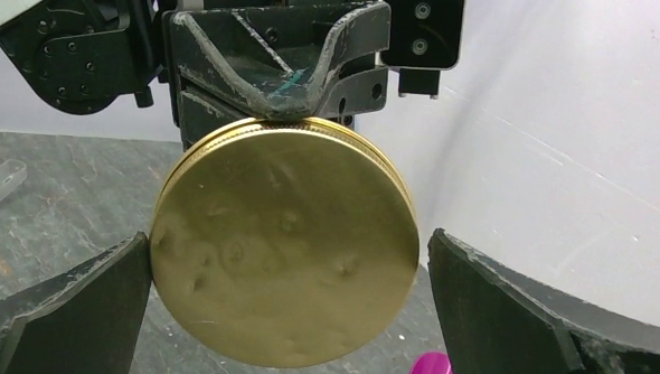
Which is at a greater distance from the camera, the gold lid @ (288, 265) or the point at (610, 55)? The point at (610, 55).
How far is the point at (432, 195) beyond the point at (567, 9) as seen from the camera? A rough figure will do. About 144 millimetres.
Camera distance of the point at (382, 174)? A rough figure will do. About 133 millimetres.
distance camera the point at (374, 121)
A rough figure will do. About 859 millimetres.
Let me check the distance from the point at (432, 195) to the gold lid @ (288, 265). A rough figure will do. About 649 millimetres.
